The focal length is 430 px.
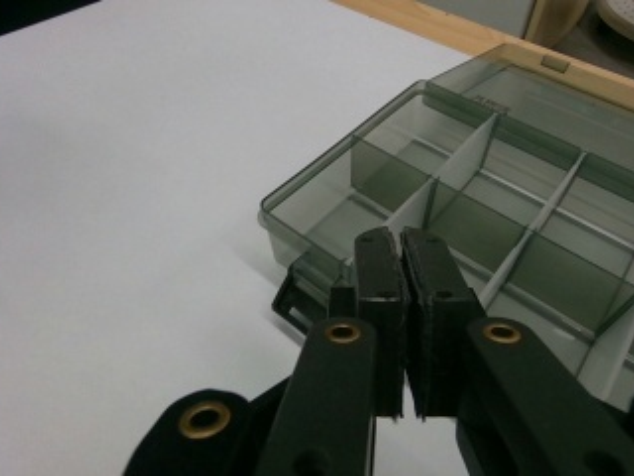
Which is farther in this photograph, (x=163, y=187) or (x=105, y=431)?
(x=163, y=187)

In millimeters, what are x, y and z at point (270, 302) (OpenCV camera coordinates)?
(-21, 30, 204)

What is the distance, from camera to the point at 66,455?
0.17 meters

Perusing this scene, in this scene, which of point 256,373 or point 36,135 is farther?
point 36,135

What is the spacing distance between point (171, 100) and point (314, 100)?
0.325ft

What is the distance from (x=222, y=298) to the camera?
207 mm

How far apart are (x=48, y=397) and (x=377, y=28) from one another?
0.34 metres

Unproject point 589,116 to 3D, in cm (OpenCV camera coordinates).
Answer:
(18.8, -8.4, 27.9)

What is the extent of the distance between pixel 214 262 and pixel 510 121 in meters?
0.17

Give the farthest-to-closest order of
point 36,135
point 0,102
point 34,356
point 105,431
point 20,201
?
point 0,102, point 36,135, point 20,201, point 34,356, point 105,431

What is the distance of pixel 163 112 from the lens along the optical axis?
301 millimetres

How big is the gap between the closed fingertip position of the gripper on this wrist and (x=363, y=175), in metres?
0.12

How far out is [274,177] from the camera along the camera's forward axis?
25.7 centimetres

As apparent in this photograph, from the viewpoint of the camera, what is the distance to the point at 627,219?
0.22 metres

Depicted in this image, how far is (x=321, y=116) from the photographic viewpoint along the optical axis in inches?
11.50

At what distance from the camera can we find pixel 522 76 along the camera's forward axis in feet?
1.00

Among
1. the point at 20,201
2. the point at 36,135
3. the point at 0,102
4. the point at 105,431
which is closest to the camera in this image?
the point at 105,431

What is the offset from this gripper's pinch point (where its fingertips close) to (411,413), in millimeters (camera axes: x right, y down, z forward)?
(18, 64, 58)

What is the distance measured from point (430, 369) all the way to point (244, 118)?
0.25m

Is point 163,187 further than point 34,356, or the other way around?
point 163,187

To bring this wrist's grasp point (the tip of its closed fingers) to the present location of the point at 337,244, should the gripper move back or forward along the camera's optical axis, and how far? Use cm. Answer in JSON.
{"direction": "forward", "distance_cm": 11.1}

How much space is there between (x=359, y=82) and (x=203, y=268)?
0.18 metres

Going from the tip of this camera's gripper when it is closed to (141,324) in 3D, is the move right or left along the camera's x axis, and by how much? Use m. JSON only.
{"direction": "left", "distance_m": 0.098}

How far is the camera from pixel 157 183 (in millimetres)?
258

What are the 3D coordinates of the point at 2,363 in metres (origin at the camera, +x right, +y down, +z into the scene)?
(-0.131, 0.053, 0.193)

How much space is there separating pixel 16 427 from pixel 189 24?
32.4 cm

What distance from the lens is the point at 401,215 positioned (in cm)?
18.3
